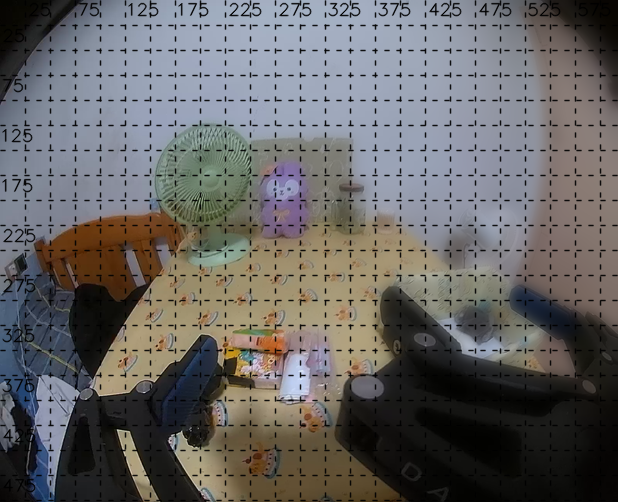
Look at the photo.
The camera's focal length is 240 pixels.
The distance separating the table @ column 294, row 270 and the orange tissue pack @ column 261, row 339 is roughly 252 millimetres.
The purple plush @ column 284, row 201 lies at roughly 630 millimetres from the camera.
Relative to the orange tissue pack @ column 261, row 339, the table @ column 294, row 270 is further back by 237 millimetres.
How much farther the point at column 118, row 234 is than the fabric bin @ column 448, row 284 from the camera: 347 millimetres.
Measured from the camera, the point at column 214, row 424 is 214 millimetres away.
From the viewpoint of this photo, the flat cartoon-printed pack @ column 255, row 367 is 268 millimetres away.
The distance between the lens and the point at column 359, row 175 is 720 millimetres.
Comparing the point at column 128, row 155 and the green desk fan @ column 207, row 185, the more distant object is the point at column 128, row 155.
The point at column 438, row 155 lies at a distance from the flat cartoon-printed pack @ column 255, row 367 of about 869 millimetres.
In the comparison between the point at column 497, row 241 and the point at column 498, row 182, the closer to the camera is the point at column 497, row 241.
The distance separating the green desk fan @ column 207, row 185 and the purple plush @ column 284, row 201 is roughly 256 millimetres.
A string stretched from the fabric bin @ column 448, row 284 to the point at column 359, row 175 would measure 531 millimetres.
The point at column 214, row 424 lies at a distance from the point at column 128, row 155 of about 829 millimetres.
